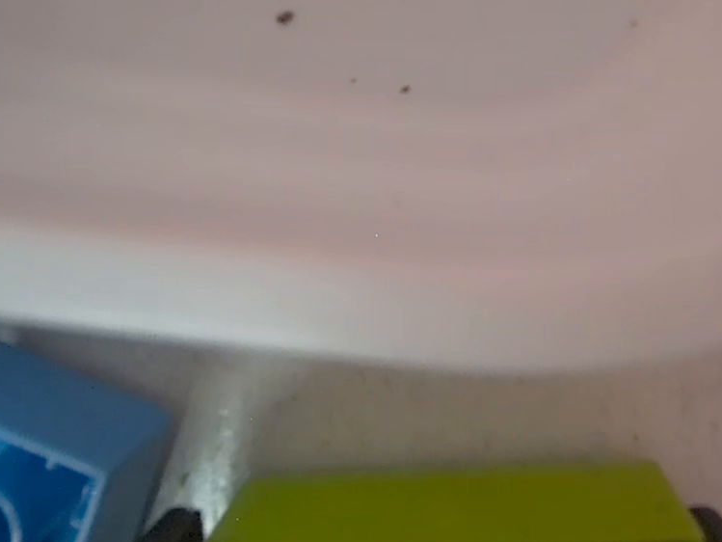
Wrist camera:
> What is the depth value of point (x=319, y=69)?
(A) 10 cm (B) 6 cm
(A) 10 cm
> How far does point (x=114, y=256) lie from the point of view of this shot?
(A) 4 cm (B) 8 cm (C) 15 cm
(A) 4 cm
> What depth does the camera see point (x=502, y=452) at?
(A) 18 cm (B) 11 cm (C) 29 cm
(B) 11 cm
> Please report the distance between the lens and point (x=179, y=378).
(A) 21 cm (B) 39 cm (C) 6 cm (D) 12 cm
(D) 12 cm
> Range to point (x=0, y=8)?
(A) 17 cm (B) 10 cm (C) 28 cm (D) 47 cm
(B) 10 cm
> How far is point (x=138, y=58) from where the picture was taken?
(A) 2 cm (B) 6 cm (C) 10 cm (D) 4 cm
(C) 10 cm
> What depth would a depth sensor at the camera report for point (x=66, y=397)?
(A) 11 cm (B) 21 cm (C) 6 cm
(A) 11 cm
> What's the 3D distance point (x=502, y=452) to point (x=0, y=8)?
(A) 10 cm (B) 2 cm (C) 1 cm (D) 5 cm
(A) 10 cm
